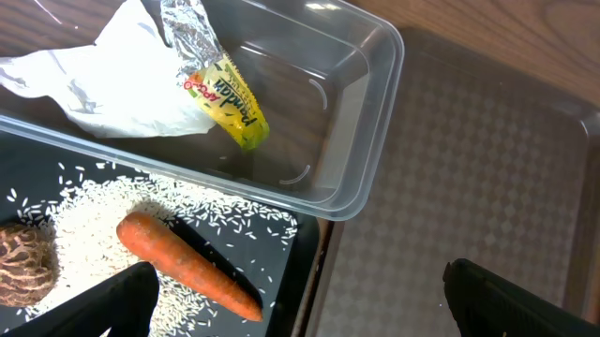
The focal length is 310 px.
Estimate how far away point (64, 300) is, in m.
0.227
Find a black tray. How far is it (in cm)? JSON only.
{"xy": [30, 169], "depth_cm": 22.9}
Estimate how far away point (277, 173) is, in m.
0.273
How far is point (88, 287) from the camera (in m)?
0.230
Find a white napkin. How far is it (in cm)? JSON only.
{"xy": [109, 80], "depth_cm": 23.2}
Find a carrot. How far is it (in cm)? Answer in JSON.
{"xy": [148, 239], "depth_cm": 21.9}
